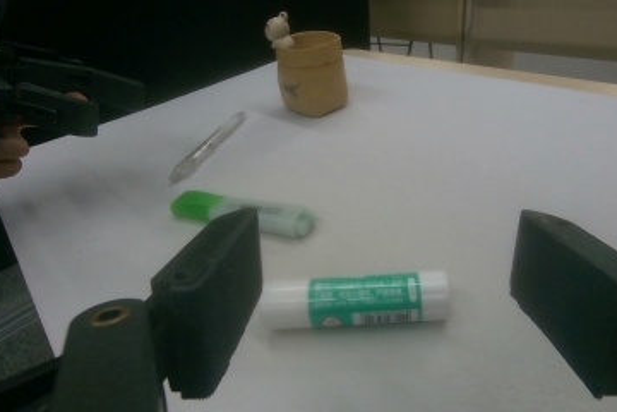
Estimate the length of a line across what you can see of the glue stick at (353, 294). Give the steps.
True size ≈ 2.4 cm
Edges: (352, 277), (355, 325)
Size in the image = √((355 - 352)² + (325 - 277)²) = 48 px
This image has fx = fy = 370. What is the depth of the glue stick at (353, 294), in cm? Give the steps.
Distance from the camera = focal length × true size / size in the image = 370 × 2.4 / 48 = 18.5 cm
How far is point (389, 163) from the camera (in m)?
0.333
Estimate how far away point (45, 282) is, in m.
0.258
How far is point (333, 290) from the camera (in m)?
0.191
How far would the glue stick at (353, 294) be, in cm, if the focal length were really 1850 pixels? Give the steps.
Distance from the camera = focal length × true size / size in the image = 1850 × 2.4 / 48 = 92.5 cm
